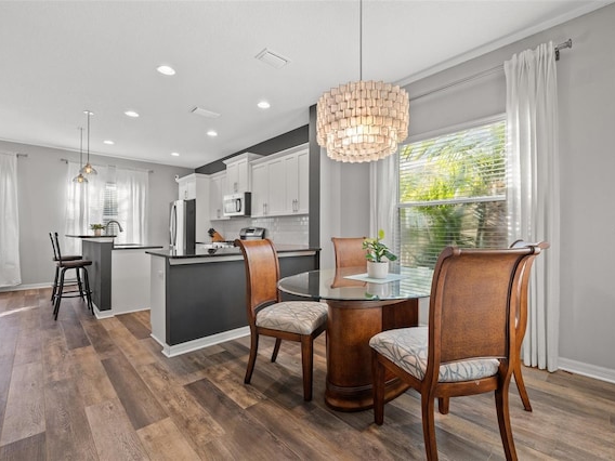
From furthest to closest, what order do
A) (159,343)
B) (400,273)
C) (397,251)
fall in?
(397,251)
(159,343)
(400,273)

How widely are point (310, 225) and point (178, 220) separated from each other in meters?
2.77

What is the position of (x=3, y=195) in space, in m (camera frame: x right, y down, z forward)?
(-5.20, -0.60, 5.36)

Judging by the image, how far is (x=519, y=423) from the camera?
1720 millimetres

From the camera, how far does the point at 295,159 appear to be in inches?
178

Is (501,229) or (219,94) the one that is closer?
(501,229)

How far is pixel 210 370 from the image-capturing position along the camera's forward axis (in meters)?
2.41

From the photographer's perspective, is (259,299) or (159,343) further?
(159,343)

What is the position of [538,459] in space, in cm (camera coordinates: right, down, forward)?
(107, 106, 144)

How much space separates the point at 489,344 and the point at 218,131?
4.79 m

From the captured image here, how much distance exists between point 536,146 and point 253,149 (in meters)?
4.54

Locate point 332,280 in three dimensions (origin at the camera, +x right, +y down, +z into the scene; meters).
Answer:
(0.17, 0.34, 2.09)

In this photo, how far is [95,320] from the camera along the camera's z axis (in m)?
3.71

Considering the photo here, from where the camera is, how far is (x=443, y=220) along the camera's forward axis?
317cm

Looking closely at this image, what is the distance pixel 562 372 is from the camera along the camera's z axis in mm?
2338

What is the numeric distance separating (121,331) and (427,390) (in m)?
3.21

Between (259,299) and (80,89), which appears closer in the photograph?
(259,299)

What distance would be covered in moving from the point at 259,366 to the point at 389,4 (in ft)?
9.44

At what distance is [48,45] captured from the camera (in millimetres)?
2687

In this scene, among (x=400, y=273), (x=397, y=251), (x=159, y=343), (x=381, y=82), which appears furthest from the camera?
(x=397, y=251)

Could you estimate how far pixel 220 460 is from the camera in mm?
1447

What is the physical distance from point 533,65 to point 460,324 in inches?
93.8

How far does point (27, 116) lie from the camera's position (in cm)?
432
